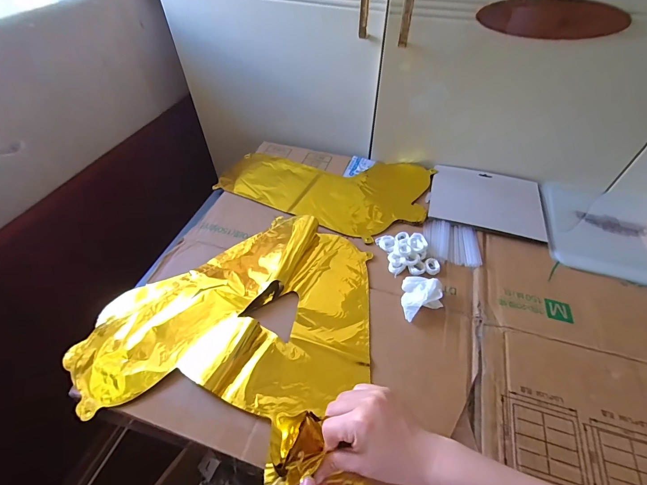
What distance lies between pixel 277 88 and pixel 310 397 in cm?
66.5

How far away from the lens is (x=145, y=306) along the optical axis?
0.451 m

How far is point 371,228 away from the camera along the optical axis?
55.2cm

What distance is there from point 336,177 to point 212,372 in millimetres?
419

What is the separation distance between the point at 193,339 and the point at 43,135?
56.7cm

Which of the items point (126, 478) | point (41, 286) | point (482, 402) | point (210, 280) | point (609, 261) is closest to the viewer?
point (482, 402)

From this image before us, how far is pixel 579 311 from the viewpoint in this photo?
0.457 meters

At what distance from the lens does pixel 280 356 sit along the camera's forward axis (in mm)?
407

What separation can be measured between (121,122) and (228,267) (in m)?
0.601

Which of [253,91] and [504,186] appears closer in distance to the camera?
[504,186]

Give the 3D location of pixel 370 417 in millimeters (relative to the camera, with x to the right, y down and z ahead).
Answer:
(41, 154, 282)

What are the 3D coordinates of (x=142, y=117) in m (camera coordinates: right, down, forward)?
(-0.487, -0.339, 0.865)

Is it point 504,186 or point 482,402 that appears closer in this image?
point 482,402

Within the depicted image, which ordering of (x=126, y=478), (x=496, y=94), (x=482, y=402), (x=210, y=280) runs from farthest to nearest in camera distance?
(x=126, y=478)
(x=496, y=94)
(x=210, y=280)
(x=482, y=402)

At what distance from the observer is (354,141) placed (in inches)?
29.33

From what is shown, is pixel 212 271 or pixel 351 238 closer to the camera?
pixel 212 271

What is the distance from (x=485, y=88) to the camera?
593mm

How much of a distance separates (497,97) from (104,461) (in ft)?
4.950

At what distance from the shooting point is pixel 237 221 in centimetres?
57.1

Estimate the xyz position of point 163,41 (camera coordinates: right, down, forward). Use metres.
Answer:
(-0.423, -0.531, 0.845)

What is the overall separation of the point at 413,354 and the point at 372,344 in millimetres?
53

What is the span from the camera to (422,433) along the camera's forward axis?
0.964ft

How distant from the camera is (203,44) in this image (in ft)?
2.344
